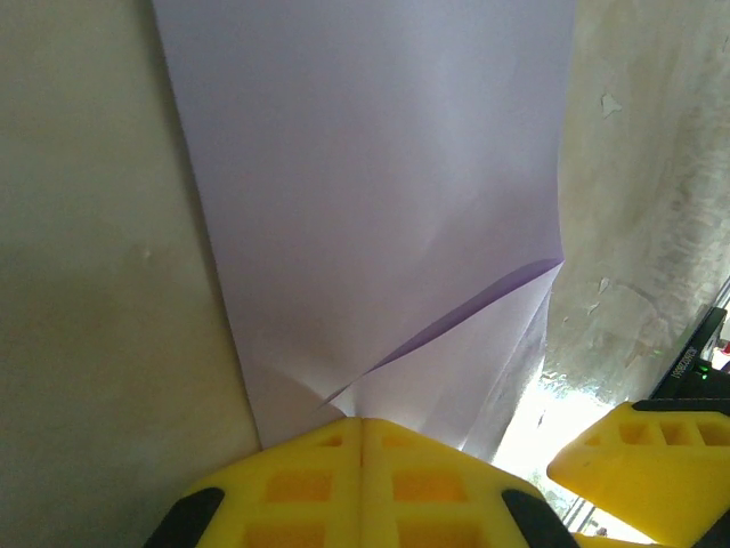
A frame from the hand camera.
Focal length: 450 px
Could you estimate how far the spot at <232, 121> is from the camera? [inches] It's 2.3 in away.
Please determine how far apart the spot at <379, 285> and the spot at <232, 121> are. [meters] Best guess: 0.041 m.
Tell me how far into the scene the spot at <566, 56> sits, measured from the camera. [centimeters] Roughly 10.7 cm.
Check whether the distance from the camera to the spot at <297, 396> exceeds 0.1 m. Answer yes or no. no
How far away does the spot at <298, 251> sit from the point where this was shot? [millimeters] Close to 71 mm.
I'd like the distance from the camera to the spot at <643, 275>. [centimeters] 21.1 cm.
